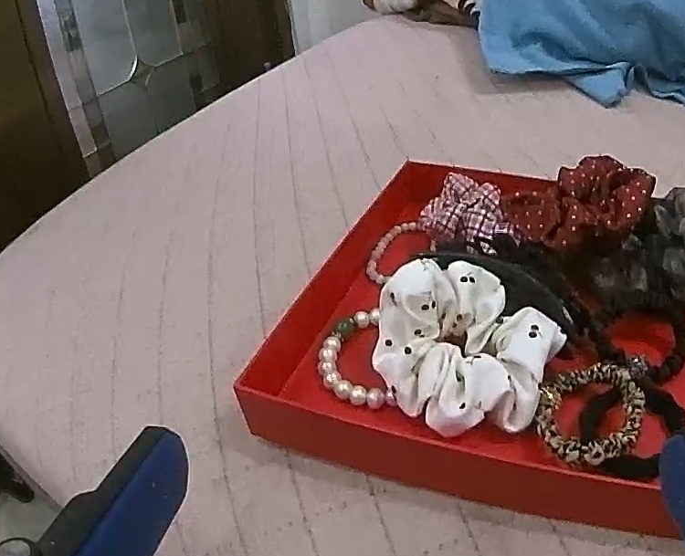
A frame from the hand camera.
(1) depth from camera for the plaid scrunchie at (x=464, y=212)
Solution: Approximately 34.6 cm.
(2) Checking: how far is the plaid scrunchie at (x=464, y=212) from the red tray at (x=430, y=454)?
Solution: Around 17.7 cm, point to point.
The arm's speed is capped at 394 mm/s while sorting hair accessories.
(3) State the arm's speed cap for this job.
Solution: 394 mm/s
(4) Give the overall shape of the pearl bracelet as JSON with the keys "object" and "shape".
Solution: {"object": "pearl bracelet", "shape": "round"}
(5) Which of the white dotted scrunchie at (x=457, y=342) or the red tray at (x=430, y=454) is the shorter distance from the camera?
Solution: The red tray is closer.
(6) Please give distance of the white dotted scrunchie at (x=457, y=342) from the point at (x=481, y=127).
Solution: ~32.9 cm
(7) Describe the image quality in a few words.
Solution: Slightly soft and grainy
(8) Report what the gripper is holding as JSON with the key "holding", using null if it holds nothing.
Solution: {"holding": null}
